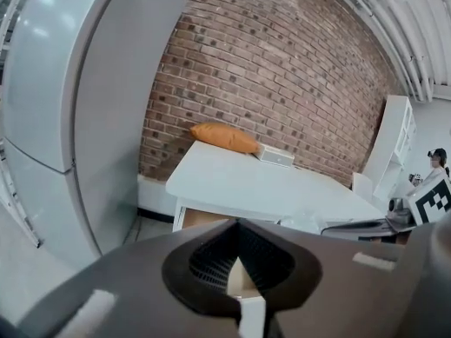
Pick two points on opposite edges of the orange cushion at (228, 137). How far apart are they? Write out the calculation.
Real span ≈ 36.7 cm
Endpoints: (192, 127), (259, 146)
Apparent span = √((259 − 192)² + (146 − 127)²) = 70 px
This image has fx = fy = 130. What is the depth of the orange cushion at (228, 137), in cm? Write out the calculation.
Depth = focal length × real span / apparent span = 130 × 36.7 / 70 = 68.2 cm
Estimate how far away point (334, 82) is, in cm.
87.8
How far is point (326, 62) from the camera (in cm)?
80.6
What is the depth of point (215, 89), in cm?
73.9
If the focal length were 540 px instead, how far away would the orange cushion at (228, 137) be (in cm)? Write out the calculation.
Depth = focal length × real span / apparent span = 540 × 36.7 / 70 = 283.1 cm
